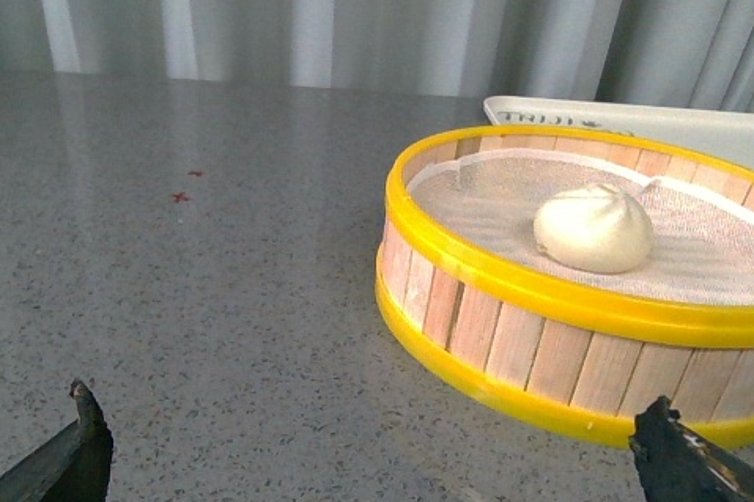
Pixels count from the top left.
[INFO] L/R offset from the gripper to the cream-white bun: right: 13.0 centimetres
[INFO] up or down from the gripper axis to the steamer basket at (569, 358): down
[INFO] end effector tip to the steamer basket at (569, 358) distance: 16.7 centimetres
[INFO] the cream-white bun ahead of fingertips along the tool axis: 20.7 centimetres
